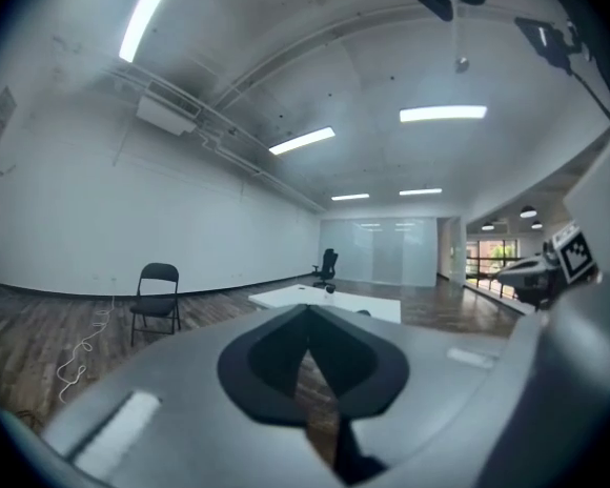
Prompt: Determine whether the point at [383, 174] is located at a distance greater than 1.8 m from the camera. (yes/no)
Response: yes

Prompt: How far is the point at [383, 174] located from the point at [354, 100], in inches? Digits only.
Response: 98.7

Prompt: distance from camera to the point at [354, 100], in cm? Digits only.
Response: 187.3

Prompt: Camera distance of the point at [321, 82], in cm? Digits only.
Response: 160.2

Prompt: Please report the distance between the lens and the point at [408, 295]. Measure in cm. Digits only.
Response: 332.3

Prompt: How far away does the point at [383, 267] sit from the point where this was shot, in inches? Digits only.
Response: 182.9

